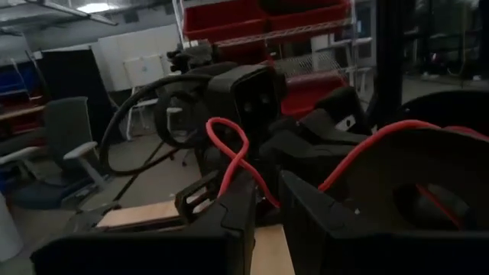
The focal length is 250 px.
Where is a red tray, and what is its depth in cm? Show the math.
Position in the image: (226, 15)
Opposite edges: (184, 27), (265, 15)
Size in pixels = sqrt((265 - 184)^2 + (27 - 15)^2) = 82 px
Physical size ≈ 56.5 cm
Distance from the camera = focal length * physical size / size in pixels = 250 * 56.5 / 82 = 172.3 cm
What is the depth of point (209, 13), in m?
1.80
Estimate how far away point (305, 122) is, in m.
0.19
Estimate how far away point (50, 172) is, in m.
2.04
